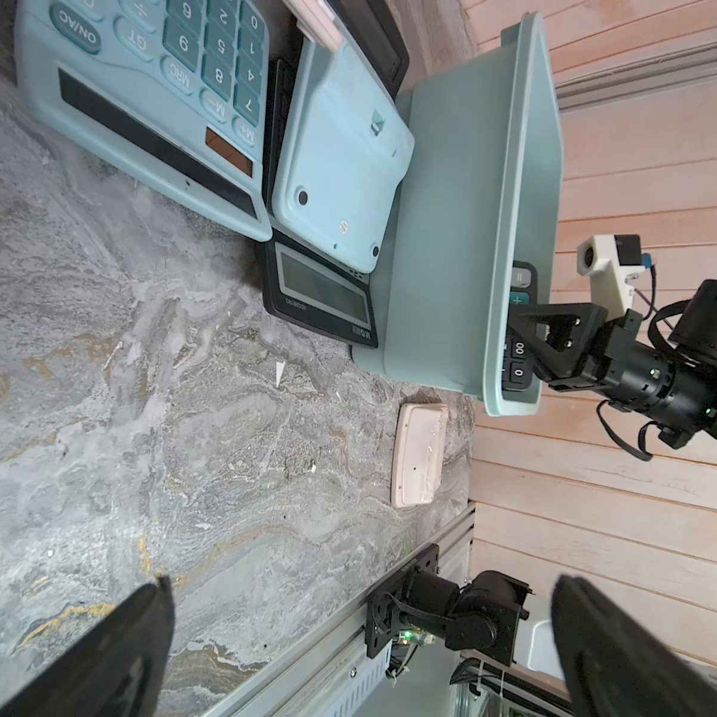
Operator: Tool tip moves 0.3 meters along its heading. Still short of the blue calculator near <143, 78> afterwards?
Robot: nope
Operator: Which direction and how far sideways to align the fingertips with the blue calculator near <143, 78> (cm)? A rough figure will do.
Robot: left: 10 centimeters
